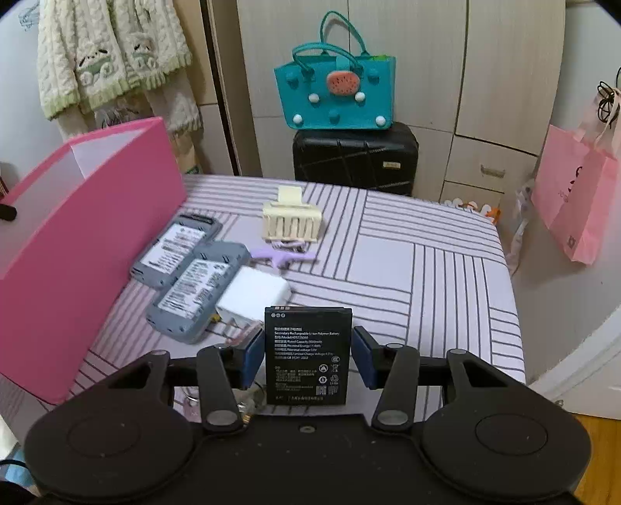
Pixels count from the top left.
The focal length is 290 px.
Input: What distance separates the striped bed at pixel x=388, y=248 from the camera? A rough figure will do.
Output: The striped bed at pixel x=388, y=248 sits about 27 centimeters away.
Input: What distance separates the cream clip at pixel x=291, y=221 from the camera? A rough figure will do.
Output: The cream clip at pixel x=291, y=221 sits about 26 centimeters away.
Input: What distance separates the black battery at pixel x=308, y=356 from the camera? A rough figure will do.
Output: The black battery at pixel x=308, y=356 sits about 13 centimeters away.
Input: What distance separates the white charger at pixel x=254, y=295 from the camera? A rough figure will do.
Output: The white charger at pixel x=254, y=295 sits about 22 centimeters away.
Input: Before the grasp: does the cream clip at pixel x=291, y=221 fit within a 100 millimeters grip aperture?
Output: yes
